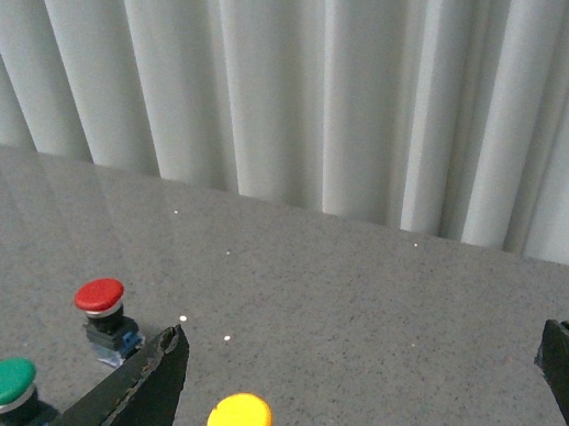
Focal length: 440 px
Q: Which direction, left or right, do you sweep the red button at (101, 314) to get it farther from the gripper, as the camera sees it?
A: left
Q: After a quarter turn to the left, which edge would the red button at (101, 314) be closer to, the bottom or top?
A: bottom
